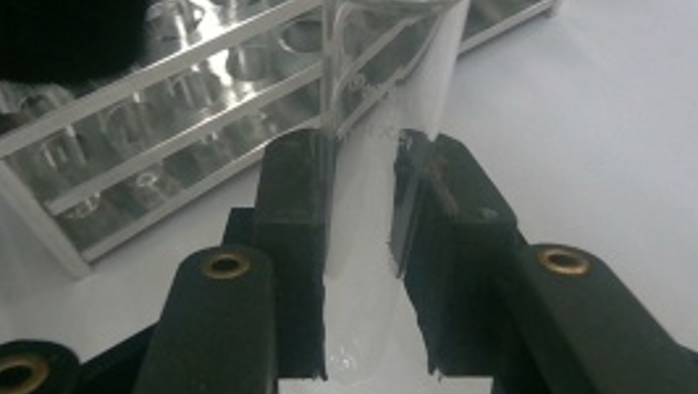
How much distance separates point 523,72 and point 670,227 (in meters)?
0.088

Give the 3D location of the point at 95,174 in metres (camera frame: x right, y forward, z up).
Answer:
(-0.077, 0.170, 0.007)

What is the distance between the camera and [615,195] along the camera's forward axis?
0.709ft

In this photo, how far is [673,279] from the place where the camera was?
0.646ft

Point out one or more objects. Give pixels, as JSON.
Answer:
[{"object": "clear test tube", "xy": [381, 132]}]

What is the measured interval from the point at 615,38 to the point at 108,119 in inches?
8.80

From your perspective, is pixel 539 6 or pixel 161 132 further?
pixel 539 6

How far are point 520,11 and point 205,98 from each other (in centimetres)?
15.4

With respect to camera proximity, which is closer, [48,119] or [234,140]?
[48,119]

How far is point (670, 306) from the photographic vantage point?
19.2 centimetres

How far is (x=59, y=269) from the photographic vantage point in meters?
0.198

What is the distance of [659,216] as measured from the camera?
21.1cm

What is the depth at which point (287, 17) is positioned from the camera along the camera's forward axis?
0.563ft

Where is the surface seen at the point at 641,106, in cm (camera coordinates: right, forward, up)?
(12.1, 24.2, 3.8)

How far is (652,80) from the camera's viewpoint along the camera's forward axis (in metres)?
0.251

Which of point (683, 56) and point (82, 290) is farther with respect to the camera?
point (683, 56)

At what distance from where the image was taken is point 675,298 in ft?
0.634

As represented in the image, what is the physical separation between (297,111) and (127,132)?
6.5cm
